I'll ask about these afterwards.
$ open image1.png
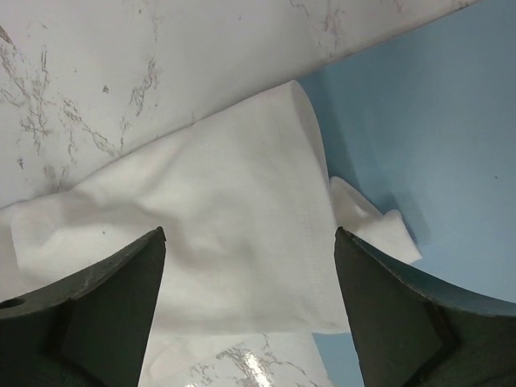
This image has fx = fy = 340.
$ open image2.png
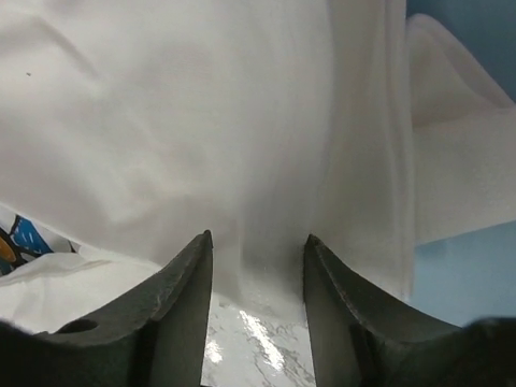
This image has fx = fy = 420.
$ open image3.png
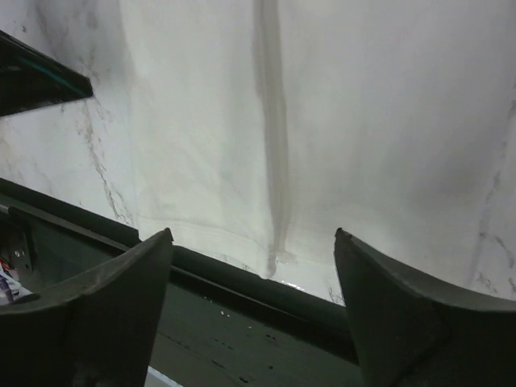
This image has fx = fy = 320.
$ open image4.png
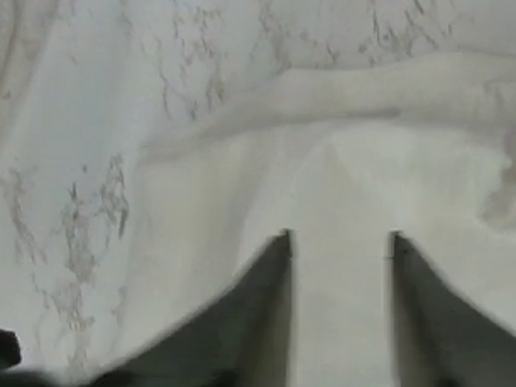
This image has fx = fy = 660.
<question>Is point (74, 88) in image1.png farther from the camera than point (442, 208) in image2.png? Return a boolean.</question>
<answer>True</answer>
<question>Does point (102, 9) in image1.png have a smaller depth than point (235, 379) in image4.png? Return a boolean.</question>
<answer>False</answer>
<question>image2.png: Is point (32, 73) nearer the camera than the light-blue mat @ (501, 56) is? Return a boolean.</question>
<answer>False</answer>
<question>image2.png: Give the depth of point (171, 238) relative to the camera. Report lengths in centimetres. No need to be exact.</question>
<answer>20 cm.</answer>
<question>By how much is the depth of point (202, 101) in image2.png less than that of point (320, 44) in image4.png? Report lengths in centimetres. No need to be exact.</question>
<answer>25 cm.</answer>
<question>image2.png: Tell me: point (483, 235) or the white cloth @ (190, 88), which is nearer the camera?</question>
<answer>Point (483, 235).</answer>
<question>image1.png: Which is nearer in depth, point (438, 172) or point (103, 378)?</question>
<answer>Point (103, 378).</answer>
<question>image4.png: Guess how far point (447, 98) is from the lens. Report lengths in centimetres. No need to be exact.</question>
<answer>35 cm.</answer>
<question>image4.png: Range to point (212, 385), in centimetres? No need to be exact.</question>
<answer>7 cm.</answer>
